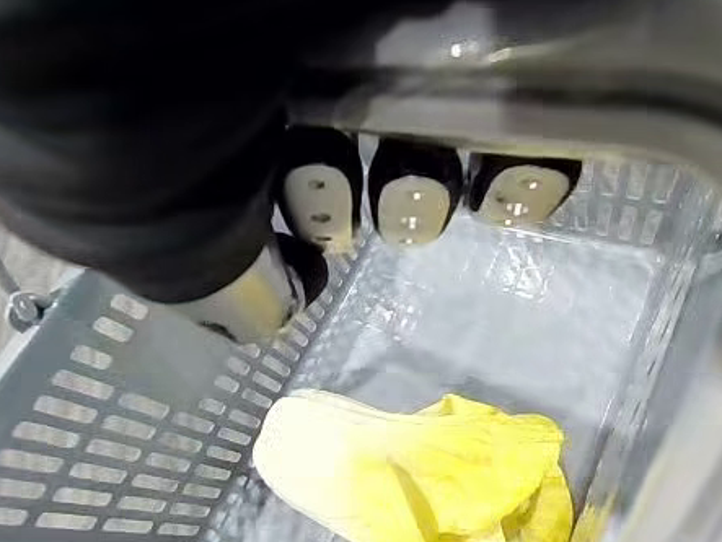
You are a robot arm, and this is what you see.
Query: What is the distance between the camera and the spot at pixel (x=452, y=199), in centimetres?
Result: 9.8 centimetres.
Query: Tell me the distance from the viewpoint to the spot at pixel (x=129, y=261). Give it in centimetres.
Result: 7.0 centimetres.
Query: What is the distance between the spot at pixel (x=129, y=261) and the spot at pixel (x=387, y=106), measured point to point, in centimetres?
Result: 4.3 centimetres.
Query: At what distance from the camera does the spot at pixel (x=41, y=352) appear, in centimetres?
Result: 23.5 centimetres.
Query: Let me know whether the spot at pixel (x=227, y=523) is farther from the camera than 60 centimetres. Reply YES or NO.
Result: NO.
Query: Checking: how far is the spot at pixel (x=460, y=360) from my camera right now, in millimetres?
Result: 364 millimetres.
